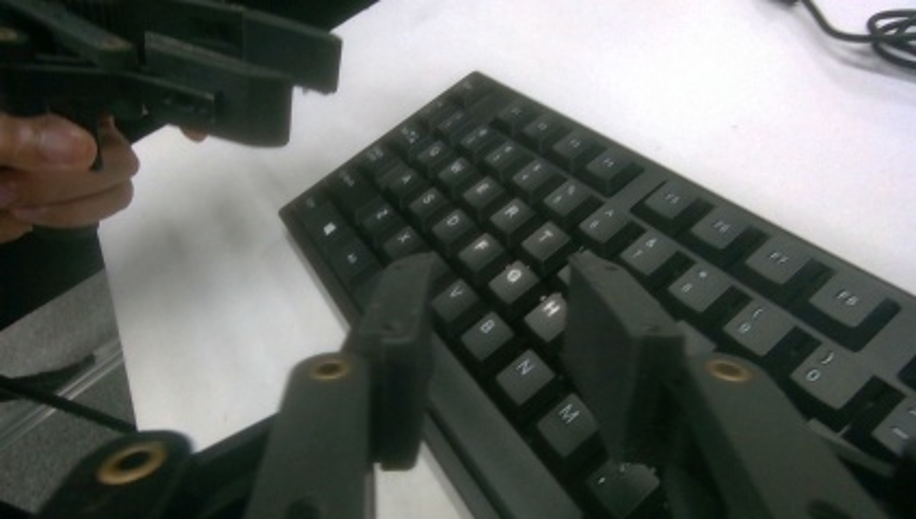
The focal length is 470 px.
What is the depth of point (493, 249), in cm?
17.2
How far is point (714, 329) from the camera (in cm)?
13.4
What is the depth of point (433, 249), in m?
0.19
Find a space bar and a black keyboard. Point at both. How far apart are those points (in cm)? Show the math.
Space bar: pixel (526, 494), depth ~ 12.3 cm
Black keyboard: pixel (491, 184), depth ~ 19.2 cm
Gap across the image ~ 9.2 cm
Depth gap = 19.2 - 12.3 = 6.9 cm
Straight-line distance = sqrt(gap across the image**2 + depth gap**2) = sqrt(9.2**2 + 6.9**2) = 11.5 cm
